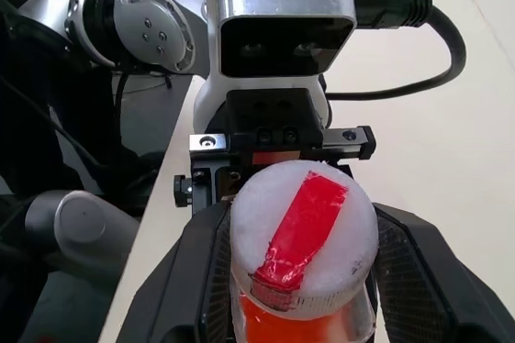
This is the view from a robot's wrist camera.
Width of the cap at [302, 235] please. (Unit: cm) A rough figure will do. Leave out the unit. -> 3
